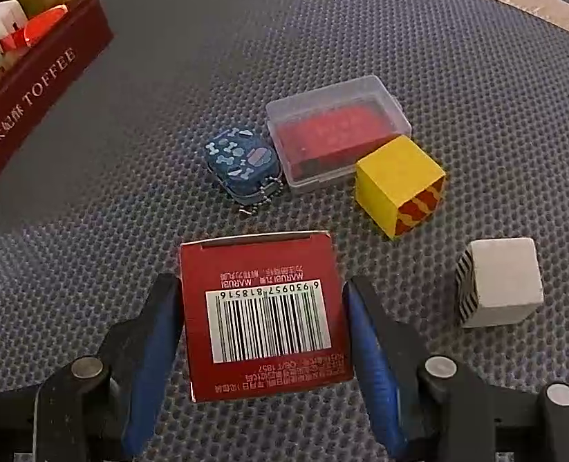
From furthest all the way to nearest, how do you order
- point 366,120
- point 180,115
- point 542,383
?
point 180,115 > point 366,120 > point 542,383

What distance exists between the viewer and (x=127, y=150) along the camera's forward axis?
0.26m

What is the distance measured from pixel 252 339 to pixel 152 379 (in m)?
0.03

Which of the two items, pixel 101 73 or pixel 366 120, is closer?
pixel 366 120

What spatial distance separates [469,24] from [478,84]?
7.4cm

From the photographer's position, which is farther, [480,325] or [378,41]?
[378,41]

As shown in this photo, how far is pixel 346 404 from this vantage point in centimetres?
17.8

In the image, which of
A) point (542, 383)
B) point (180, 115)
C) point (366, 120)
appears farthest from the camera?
point (180, 115)

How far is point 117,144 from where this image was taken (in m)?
0.26

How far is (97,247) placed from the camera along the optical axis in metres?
0.23

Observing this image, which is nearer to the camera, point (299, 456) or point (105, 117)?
point (299, 456)

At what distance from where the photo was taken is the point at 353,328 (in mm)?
108

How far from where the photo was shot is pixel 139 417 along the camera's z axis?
7.5 cm

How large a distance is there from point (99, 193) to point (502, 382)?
245 mm

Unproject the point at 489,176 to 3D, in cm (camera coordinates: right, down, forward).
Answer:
(11.7, -2.8, 22.3)

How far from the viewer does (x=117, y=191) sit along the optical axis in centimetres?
24.4

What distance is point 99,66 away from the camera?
306 mm

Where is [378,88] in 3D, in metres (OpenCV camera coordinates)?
(0.054, -0.080, 0.229)

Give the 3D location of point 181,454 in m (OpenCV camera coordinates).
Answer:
(-0.045, 0.104, 0.174)

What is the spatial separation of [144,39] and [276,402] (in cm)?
29.5

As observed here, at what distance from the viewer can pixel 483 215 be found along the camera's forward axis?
21.3 centimetres

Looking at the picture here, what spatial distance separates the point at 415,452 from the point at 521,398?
0.03 metres
